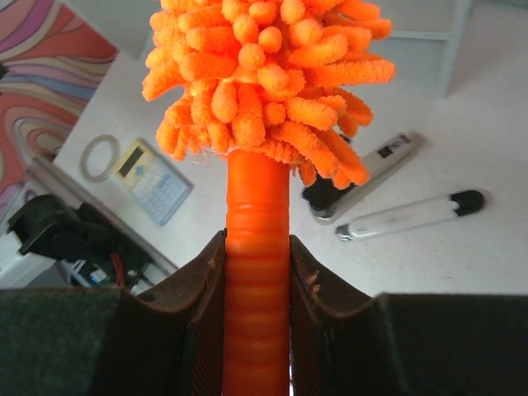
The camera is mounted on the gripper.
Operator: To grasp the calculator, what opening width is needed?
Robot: Roughly 0.082 m
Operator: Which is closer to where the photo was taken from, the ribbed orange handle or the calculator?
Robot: The ribbed orange handle
